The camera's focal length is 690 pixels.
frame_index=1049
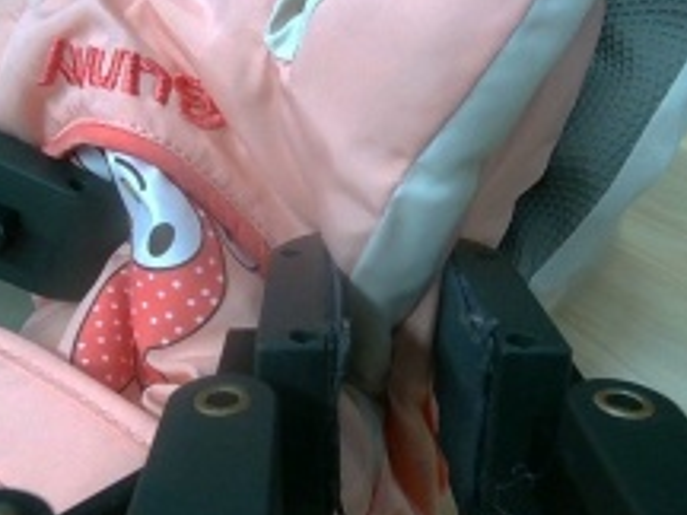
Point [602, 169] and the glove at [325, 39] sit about 62 millimetres from each other.
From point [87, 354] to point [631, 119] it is 99 millimetres.
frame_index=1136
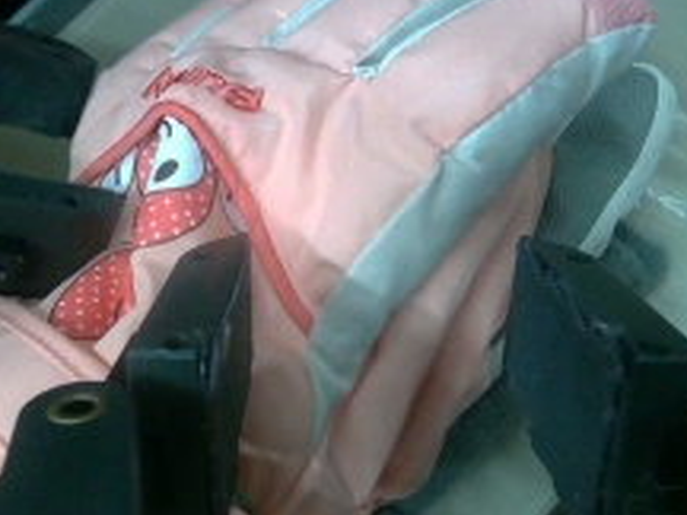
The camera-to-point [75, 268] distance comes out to 116 millimetres.
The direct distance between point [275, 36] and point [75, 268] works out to 60 millimetres.
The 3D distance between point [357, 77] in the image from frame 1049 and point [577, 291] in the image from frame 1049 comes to 251 millimetres.
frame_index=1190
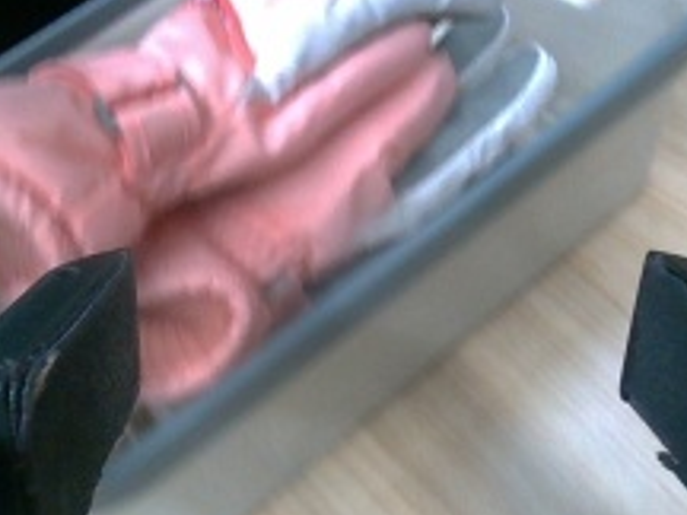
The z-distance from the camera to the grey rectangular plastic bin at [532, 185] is 200 millimetres.
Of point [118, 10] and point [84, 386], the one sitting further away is point [118, 10].
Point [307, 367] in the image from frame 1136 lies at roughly 100 millimetres from the camera.
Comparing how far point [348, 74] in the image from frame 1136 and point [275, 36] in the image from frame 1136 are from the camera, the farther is point [275, 36] in the image from frame 1136.
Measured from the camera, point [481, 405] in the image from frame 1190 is 245 millimetres away.
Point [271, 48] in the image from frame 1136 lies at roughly 131 millimetres from the camera.
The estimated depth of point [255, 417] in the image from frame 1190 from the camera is 193 millimetres.
